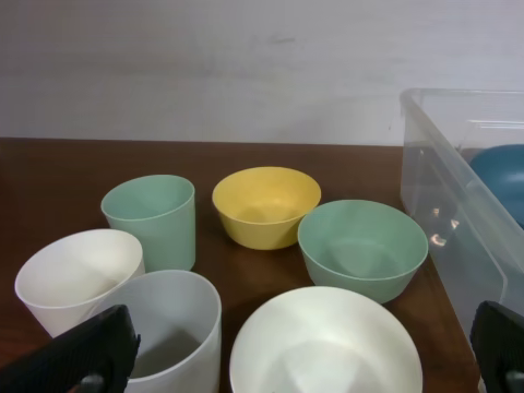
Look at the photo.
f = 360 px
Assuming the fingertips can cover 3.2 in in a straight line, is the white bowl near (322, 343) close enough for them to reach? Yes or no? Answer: No.
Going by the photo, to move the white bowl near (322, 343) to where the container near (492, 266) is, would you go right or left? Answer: Right.
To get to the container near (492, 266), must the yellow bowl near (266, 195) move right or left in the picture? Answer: Right.
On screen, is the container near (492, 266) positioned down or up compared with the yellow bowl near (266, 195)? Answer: Down.
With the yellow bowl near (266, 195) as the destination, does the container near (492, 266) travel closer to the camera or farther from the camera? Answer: Farther.
